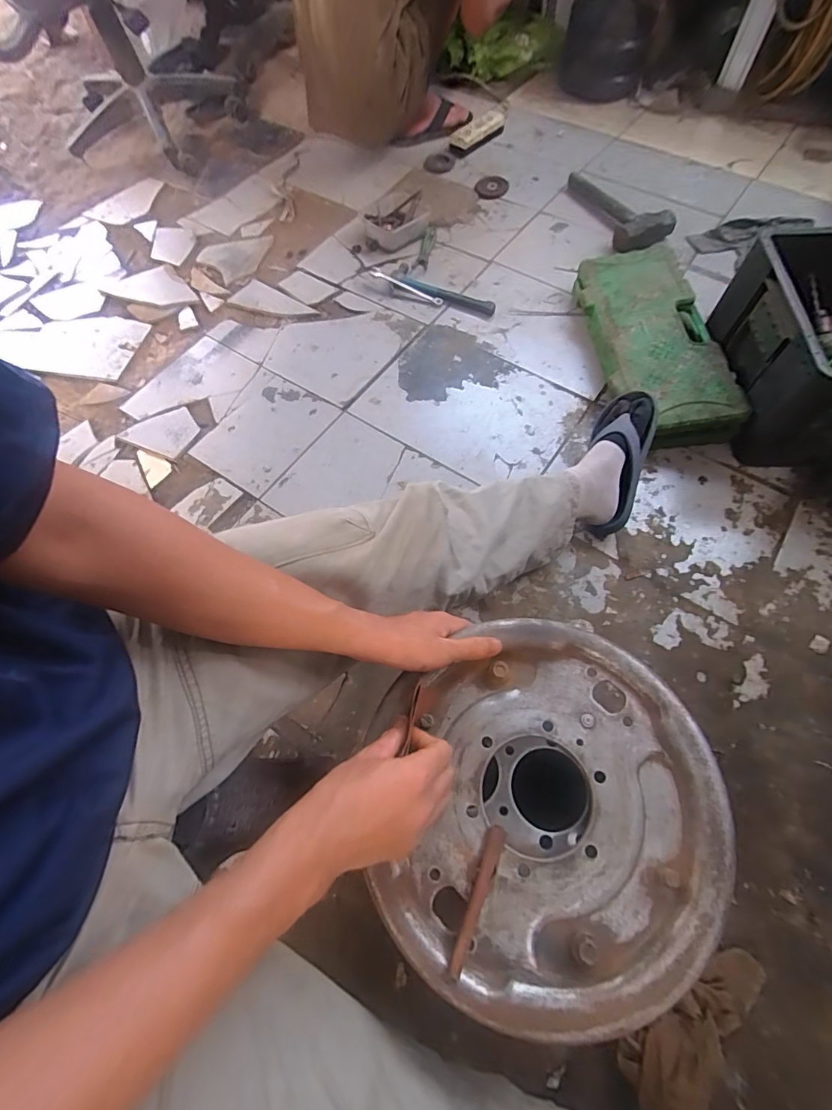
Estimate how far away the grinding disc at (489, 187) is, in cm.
124.1
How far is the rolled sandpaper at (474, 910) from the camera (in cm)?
36.1
